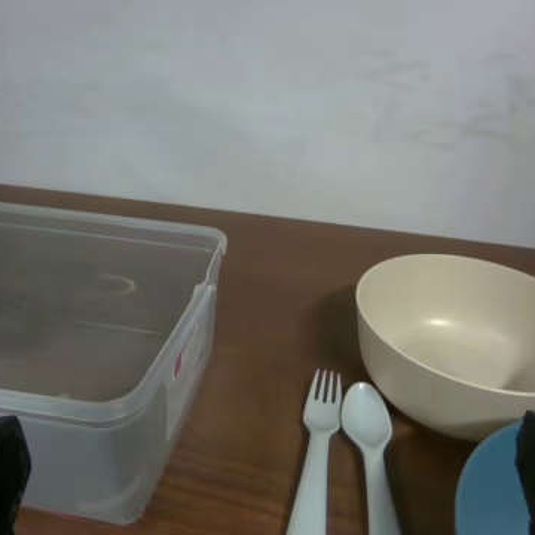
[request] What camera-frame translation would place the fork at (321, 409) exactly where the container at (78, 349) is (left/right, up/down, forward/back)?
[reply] left 186 mm, then up 31 mm, then forward 54 mm
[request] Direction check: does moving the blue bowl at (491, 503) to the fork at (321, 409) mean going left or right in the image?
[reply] left
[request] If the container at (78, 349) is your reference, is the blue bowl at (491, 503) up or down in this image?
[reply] down
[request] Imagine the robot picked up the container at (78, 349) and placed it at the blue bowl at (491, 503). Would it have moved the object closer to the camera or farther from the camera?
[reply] closer
